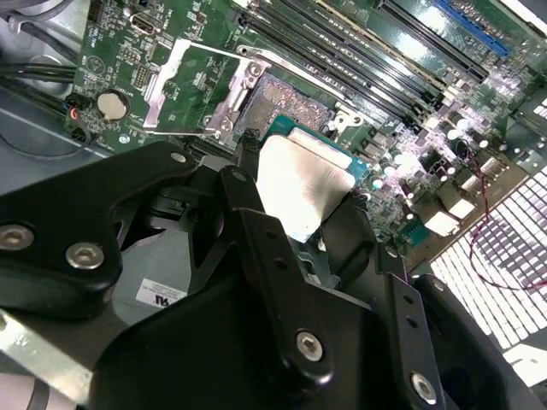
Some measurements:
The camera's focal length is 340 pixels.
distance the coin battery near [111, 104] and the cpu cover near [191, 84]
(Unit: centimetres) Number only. 6.0
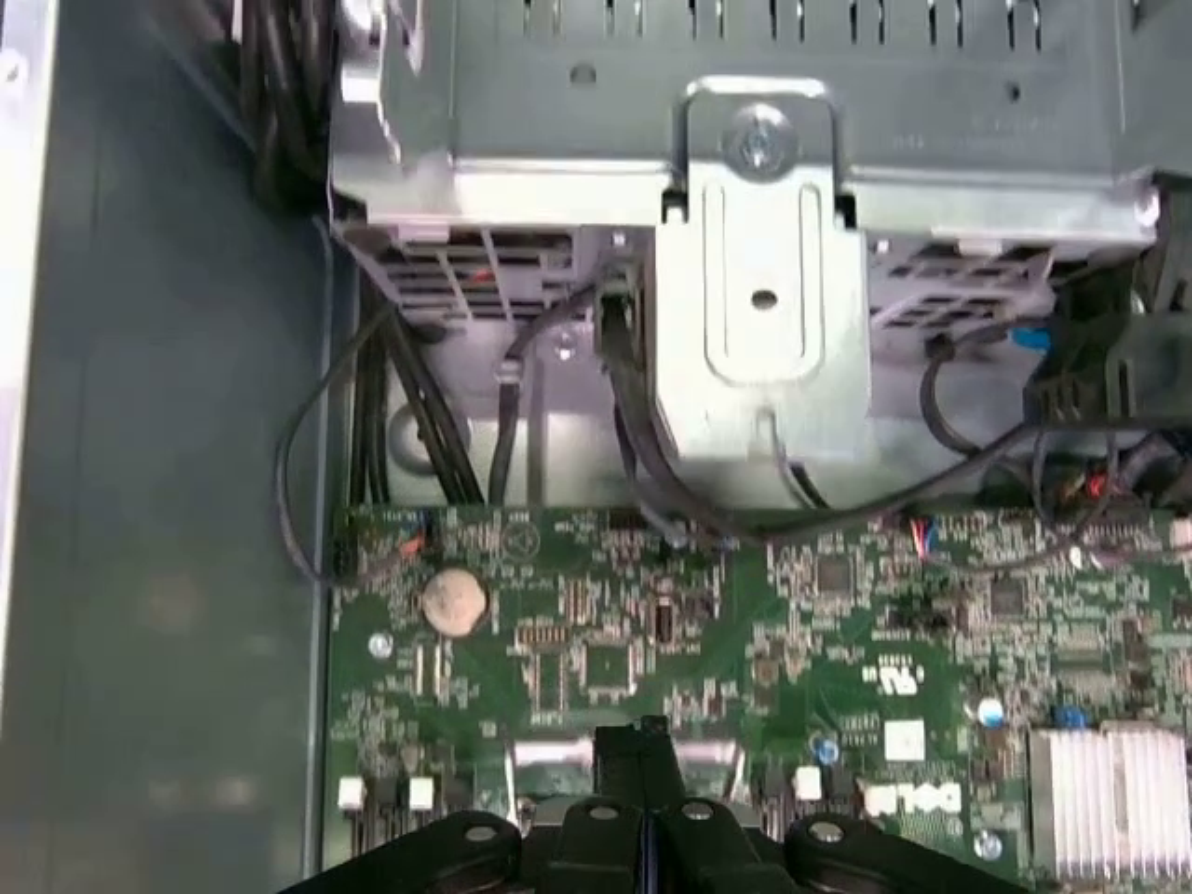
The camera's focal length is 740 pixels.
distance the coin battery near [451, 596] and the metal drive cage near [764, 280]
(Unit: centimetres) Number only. 13.4
